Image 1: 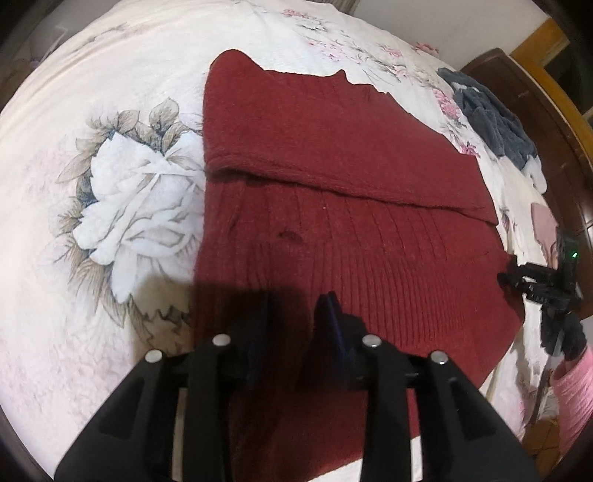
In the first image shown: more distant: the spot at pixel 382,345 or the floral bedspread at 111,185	floral bedspread at 111,185
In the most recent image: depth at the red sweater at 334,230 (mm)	161
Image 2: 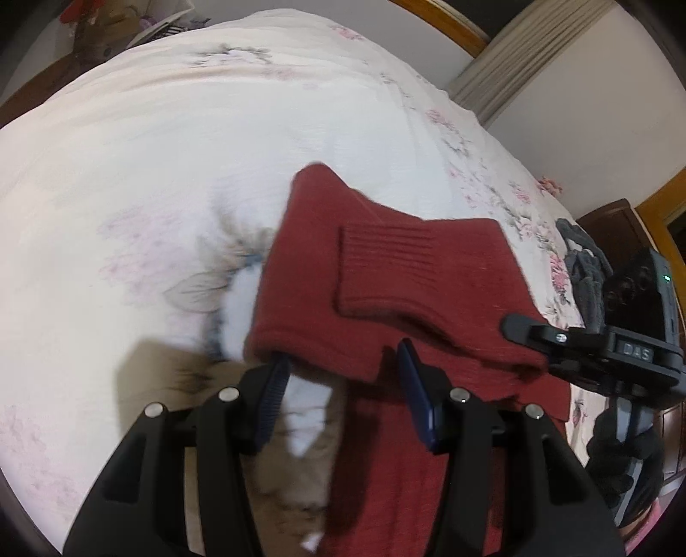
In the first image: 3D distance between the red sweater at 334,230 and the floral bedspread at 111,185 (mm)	161
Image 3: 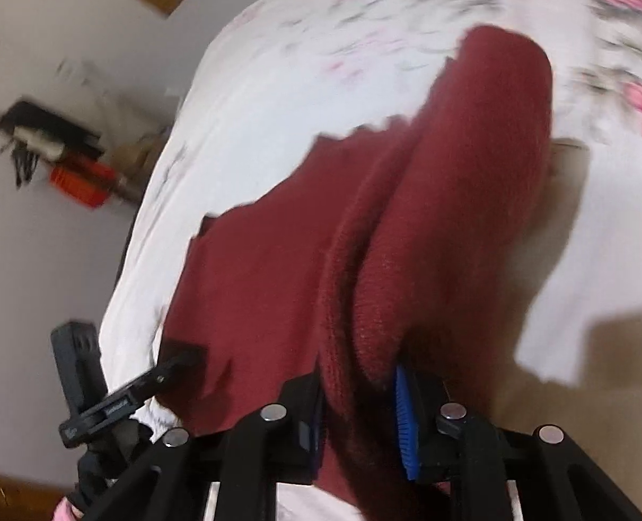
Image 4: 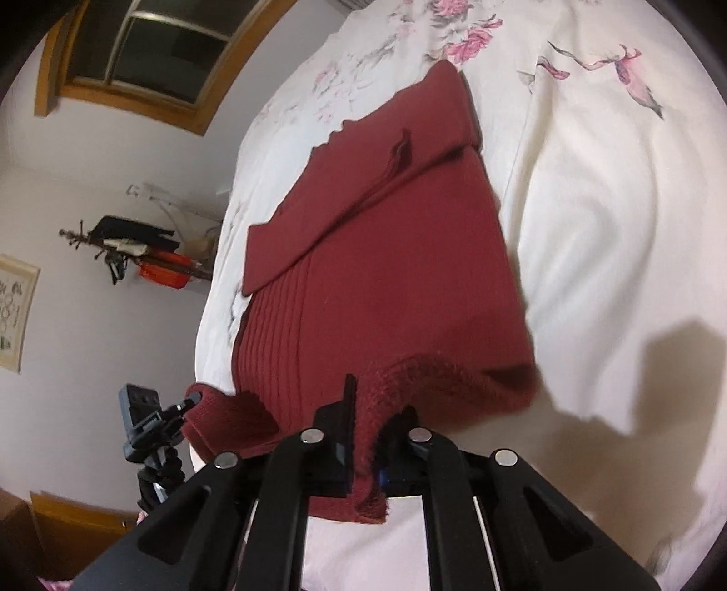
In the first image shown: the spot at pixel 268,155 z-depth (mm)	154
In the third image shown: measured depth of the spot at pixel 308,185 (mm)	352
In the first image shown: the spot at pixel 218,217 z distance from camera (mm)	128
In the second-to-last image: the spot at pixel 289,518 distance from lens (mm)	208
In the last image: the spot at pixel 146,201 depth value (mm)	1906
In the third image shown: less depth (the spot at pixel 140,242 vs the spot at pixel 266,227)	spot at pixel 266,227
